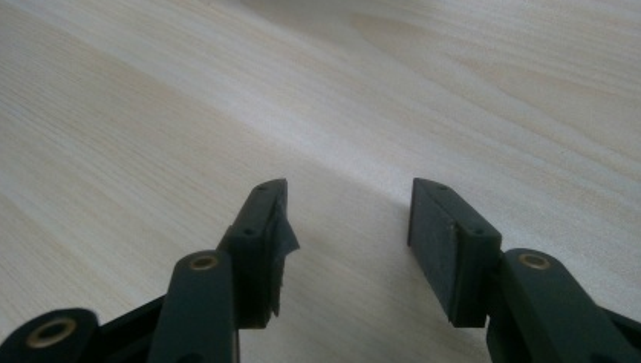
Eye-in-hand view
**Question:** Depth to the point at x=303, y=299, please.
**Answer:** 0.120 meters.

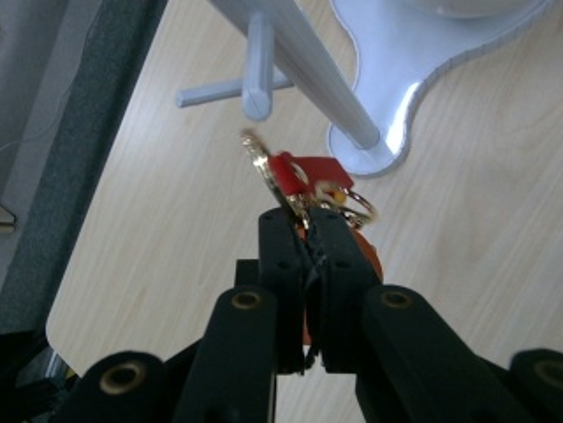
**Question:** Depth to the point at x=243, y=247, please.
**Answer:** 0.330 meters.

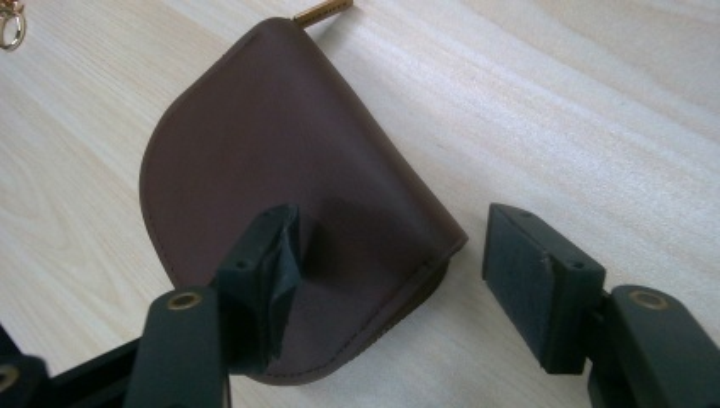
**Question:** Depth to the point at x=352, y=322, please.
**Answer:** 0.101 meters.

